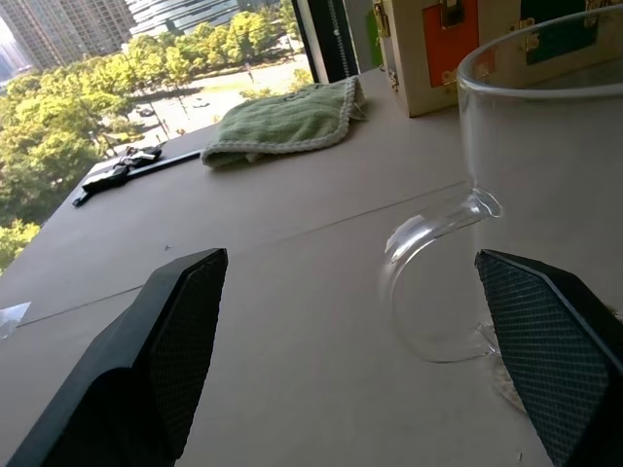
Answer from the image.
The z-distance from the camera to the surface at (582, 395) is 62mm.
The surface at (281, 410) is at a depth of 178mm.
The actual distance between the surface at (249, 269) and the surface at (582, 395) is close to 233mm.
